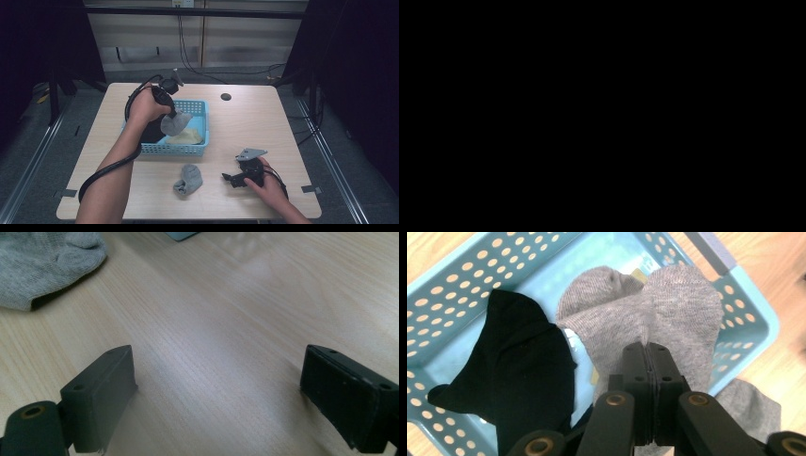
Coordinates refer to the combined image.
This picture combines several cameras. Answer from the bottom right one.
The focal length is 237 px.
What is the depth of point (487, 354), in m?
0.24
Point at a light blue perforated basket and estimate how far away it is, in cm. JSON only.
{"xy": [445, 277], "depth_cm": 18.2}
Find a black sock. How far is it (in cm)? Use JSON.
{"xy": [520, 358], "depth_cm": 24.0}
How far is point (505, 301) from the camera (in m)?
0.24
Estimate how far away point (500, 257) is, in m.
0.21
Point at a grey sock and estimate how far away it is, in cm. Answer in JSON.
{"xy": [673, 309], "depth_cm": 11.3}
